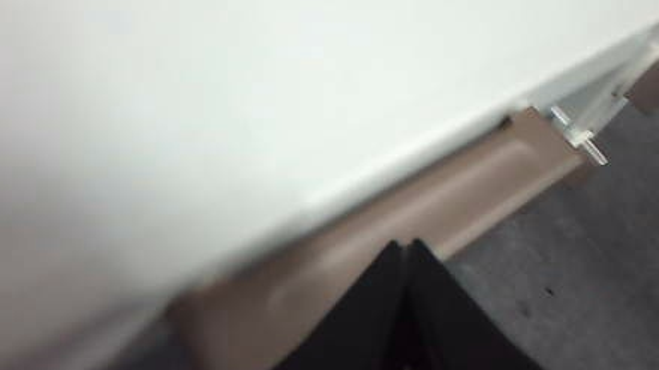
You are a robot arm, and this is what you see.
Relative to the hand, does the tan handle seen at (240, 322) fall on the left or right?
A) right
B) left
Answer: B
If the hand keeps moving straight where it points, how far until the fingertips are level with the tan handle seen at (240, 322)? I need it in inches. A rough figure will do.
Answer: 1 inch.
